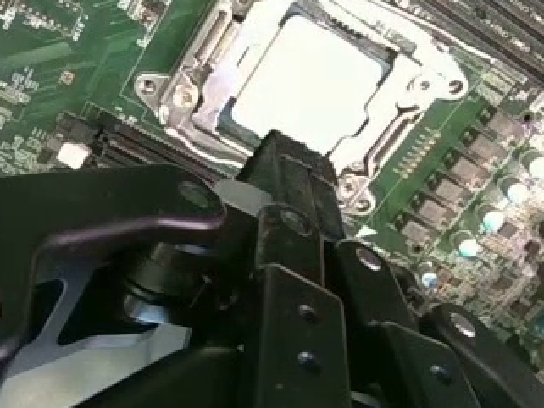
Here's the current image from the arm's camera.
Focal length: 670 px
Prompt: Depth-wise, which is further back, the spot at column 133, row 258 or the spot at column 192, row 29?
Response: Checking the spot at column 133, row 258 against the spot at column 192, row 29, the farther from the camera turns out to be the spot at column 192, row 29.

Prompt: Which of the spot at column 0, row 190 and the spot at column 363, row 159 is at the greater distance from the camera?
Response: Of the spot at column 0, row 190 and the spot at column 363, row 159, the one farther from the camera is the spot at column 363, row 159.

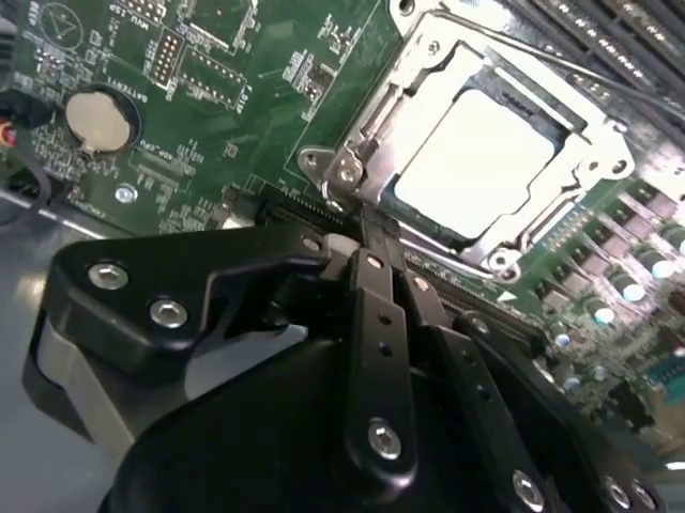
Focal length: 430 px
Prompt: Depth-wise, which is further back, the cpu at column 476, row 165 or the spot at column 54, row 292?
Response: Checking the cpu at column 476, row 165 against the spot at column 54, row 292, the farther from the camera turns out to be the cpu at column 476, row 165.

Prompt: Which of the spot at column 94, row 290 and the spot at column 577, row 268 is at the greater distance from the camera?
Response: Of the spot at column 94, row 290 and the spot at column 577, row 268, the one farther from the camera is the spot at column 577, row 268.

